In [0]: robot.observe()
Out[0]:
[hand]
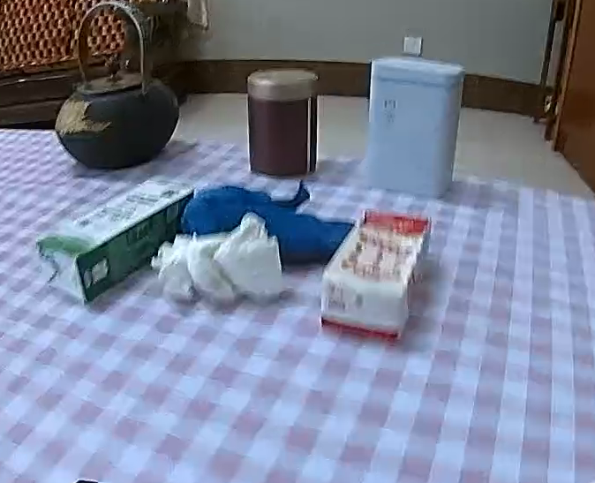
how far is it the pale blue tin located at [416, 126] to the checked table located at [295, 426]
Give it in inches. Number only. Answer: 12.5
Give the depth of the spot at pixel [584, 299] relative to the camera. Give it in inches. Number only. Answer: 14.0
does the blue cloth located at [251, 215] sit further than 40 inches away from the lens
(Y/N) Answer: N
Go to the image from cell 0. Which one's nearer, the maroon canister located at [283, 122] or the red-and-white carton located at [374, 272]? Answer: red-and-white carton
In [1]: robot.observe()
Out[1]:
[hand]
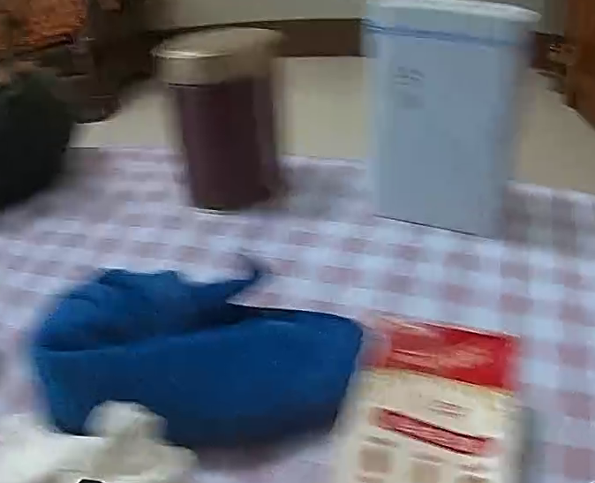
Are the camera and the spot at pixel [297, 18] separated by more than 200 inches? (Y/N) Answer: N
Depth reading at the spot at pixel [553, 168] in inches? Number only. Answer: 55.1
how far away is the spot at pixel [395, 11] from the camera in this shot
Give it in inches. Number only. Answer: 9.9
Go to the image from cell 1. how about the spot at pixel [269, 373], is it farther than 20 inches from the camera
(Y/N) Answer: N
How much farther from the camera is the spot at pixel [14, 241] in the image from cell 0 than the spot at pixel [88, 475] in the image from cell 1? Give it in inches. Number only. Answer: 12.5
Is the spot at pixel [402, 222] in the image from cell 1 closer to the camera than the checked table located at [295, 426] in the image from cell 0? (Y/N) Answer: N
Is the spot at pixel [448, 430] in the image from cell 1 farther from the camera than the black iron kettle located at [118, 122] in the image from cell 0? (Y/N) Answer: N
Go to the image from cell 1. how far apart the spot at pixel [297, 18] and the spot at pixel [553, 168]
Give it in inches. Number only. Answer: 56.4
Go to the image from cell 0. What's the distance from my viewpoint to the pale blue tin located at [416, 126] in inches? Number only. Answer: 19.0
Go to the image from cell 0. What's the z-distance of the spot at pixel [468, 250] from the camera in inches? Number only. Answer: 16.4
